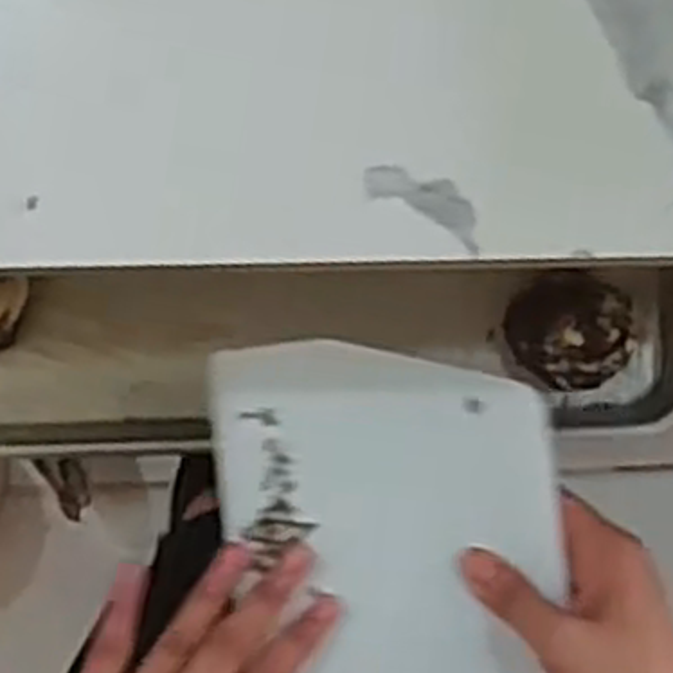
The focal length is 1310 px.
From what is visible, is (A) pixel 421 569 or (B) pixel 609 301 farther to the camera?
(B) pixel 609 301

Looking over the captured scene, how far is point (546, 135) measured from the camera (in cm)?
41.8

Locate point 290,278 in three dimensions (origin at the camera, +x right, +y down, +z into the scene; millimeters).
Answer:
(-22, -29, 649)

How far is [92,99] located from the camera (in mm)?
426

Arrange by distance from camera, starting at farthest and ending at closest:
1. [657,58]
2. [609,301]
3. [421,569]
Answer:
[609,301], [421,569], [657,58]

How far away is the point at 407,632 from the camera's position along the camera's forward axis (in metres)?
0.52

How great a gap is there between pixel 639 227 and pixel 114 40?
0.18 metres

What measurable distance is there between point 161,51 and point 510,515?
0.23 m

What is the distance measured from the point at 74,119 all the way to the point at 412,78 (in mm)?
109

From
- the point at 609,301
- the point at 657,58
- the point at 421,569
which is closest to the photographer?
the point at 657,58

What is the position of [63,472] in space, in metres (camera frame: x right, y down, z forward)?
(-0.224, 0.110, 1.144)

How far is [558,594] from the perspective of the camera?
0.51 metres

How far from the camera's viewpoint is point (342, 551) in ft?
1.70

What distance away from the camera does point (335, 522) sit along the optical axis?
1.706 ft

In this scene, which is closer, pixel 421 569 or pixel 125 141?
pixel 125 141

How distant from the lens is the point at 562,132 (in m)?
0.42

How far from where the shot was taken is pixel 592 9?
16.48 inches

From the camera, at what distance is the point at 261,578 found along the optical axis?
1.697 ft

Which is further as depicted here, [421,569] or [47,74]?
[421,569]

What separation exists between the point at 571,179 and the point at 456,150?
39 mm

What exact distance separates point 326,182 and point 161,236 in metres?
0.06

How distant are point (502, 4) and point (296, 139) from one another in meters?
0.08

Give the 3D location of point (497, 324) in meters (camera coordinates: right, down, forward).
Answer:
(0.077, -0.006, 0.626)
